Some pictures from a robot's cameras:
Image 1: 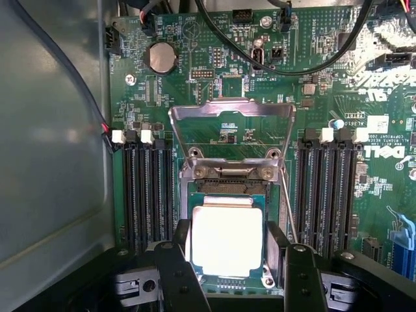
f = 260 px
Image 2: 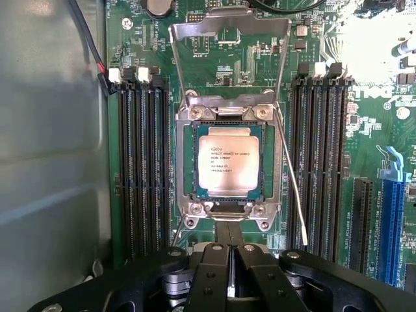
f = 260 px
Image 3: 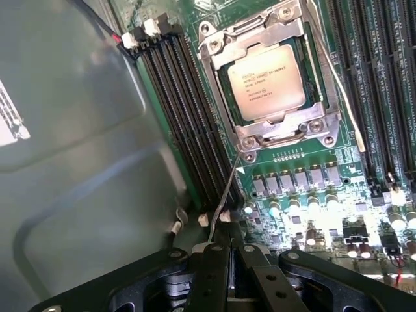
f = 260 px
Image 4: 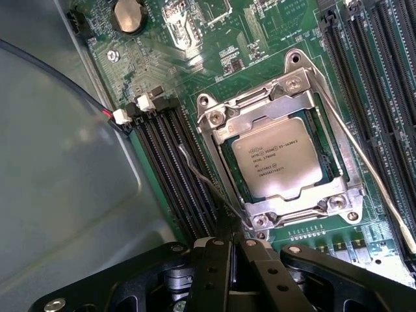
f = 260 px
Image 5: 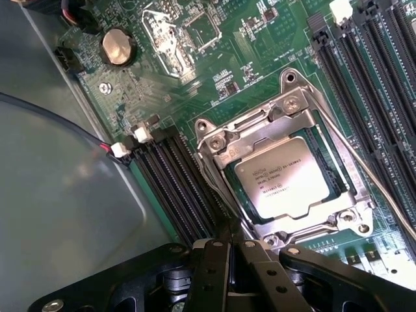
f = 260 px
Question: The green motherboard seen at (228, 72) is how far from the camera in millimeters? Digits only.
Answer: 144

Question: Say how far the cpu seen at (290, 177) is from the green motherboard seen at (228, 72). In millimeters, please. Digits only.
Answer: 69

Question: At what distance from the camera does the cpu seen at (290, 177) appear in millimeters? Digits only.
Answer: 143

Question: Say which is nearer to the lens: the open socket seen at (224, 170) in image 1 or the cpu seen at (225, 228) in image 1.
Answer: cpu

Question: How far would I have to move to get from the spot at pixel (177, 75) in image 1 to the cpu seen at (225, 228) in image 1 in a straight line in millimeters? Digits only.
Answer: 111

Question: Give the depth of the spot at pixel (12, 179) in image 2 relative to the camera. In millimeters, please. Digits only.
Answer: 112

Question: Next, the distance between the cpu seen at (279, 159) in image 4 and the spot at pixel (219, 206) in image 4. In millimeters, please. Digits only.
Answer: 53

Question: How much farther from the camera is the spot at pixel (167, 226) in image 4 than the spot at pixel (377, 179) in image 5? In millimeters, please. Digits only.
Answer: 74

